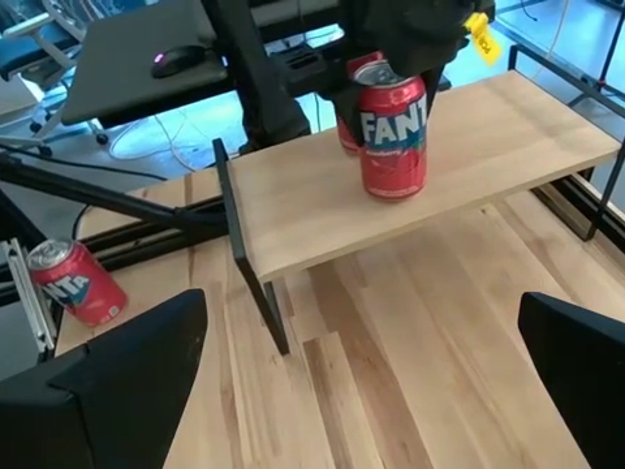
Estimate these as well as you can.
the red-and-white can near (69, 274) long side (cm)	12.9
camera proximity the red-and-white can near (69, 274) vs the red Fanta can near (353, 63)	red Fanta can
